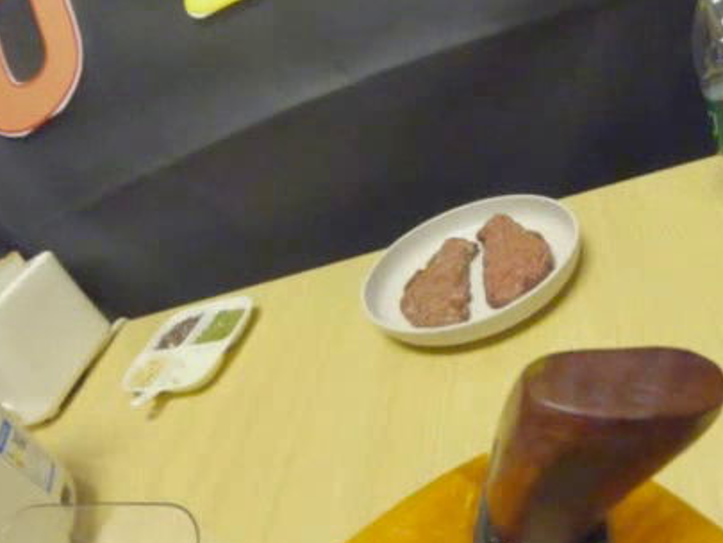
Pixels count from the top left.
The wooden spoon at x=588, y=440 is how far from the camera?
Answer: Roughly 0.070 metres.
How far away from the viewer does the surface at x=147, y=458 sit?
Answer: 0.486 metres.
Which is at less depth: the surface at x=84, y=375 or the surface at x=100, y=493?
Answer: Pretty sure it's the surface at x=100, y=493.
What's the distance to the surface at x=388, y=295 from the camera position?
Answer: It's about 0.521 metres away.
